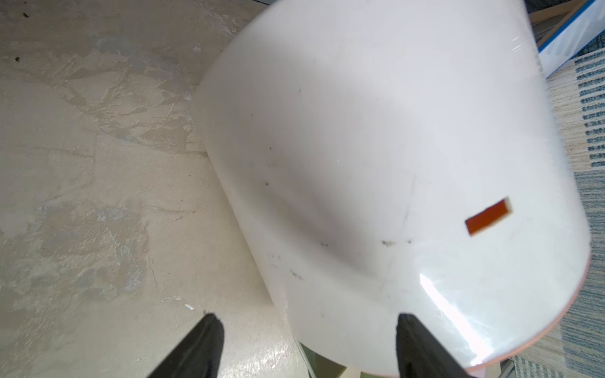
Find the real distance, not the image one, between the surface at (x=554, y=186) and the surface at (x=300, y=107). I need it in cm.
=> Estimated: 12.1cm.
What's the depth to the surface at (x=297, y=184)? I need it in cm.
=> Roughly 11.5cm from the viewpoint.
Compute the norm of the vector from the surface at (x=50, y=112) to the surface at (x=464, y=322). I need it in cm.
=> Straight line: 31.6cm.
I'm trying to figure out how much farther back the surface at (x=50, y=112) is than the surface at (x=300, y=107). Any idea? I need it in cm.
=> 11.2cm behind.
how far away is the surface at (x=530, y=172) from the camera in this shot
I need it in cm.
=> That's 10.5cm.
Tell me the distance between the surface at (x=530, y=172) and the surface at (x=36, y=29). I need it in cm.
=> Just about 35.4cm.
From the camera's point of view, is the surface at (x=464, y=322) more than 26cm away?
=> no
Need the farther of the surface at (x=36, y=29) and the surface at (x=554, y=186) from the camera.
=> That would be the surface at (x=36, y=29).
